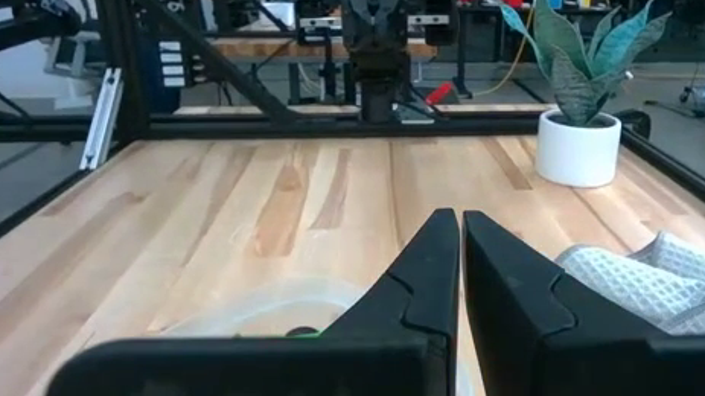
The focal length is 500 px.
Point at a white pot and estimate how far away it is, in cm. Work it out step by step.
Pixel: (576, 156)
Opposite edges: (538, 146), (617, 151)
Apparent size = sqrt((617 - 538)^2 + (151 - 146)^2) = 79 px
Real size: about 9.4 cm
Depth = focal length * real size / apparent size = 500 * 9.4 / 79 = 59.5 cm
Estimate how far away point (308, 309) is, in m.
0.371
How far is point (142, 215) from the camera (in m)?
0.513
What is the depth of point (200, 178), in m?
0.606
